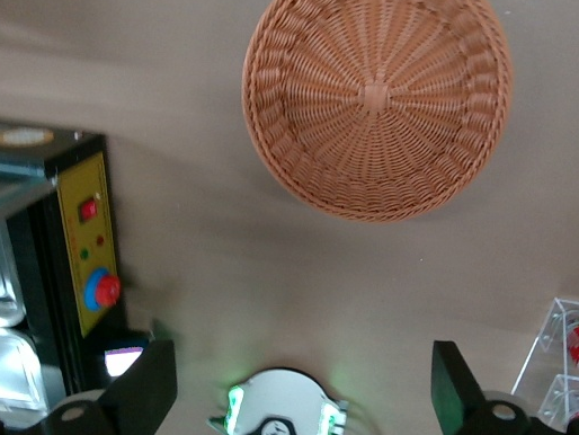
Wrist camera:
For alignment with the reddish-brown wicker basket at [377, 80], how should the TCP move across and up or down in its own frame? 5.9 cm to the right; 14.1 cm up.
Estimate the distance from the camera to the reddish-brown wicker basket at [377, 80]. Approximately 50.9 cm.
